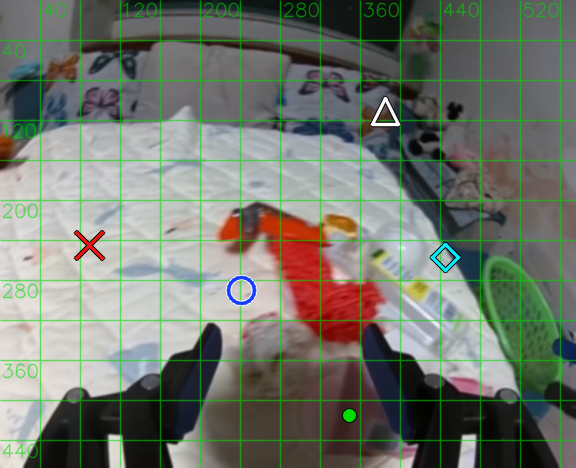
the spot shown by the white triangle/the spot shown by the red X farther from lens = the spot shown by the white triangle
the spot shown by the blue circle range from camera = 24 cm
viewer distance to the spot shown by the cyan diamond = 36 cm
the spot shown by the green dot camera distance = 15 cm
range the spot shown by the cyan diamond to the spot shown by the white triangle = 102 cm
